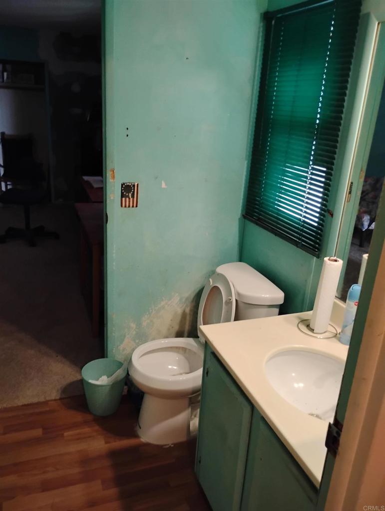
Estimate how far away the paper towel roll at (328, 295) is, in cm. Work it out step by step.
Endpoints: (334, 257), (317, 333)
True size ≈ 28.9 cm
Apparent size = sqrt((334 - 317)^2 + (333 - 257)^2) = 78 px
Focal length ≈ 410 px
Distance = focal length * true size / apparent size = 410 * 28.9 / 78 = 151.9 cm
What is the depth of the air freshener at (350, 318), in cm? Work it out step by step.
Endpoints: (356, 283), (343, 344)
True size ≈ 21.9 cm
Apparent size = sqrt((356 - 343)^2 + (344 - 283)^2) = 62 px
Distance = focal length * true size / apparent size = 410 * 21.9 / 62 = 144.8 cm
